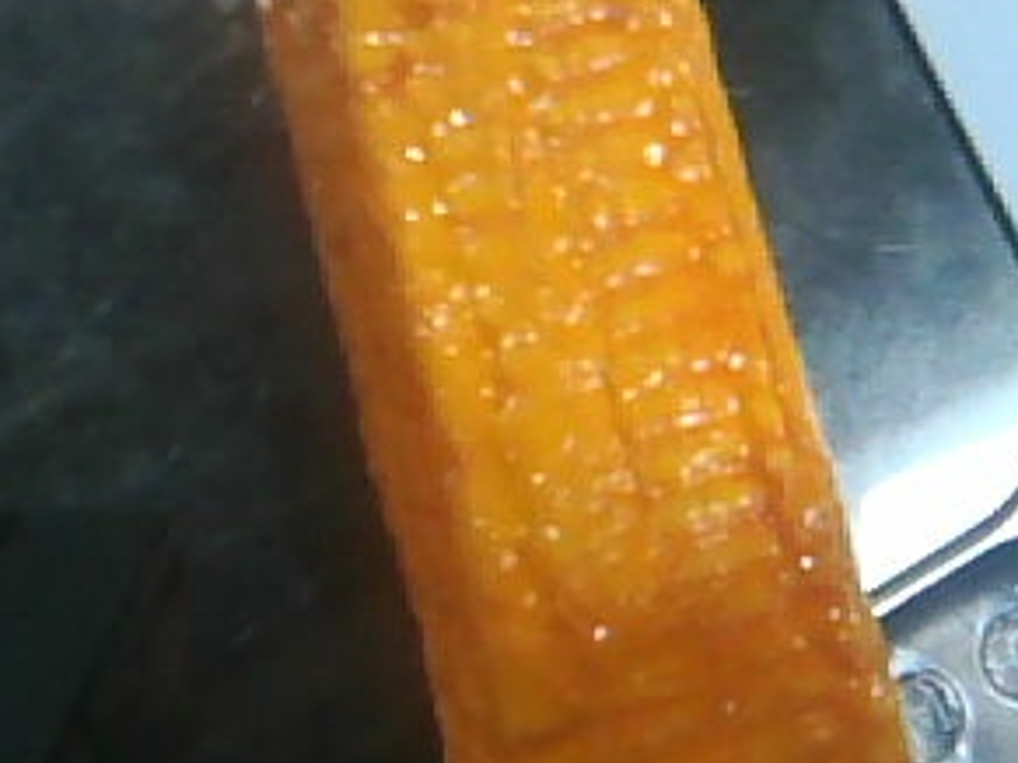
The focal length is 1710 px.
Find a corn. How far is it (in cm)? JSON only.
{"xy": [592, 439], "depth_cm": 13.6}
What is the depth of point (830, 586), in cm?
13.9
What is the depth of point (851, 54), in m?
0.19
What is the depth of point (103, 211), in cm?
16.7
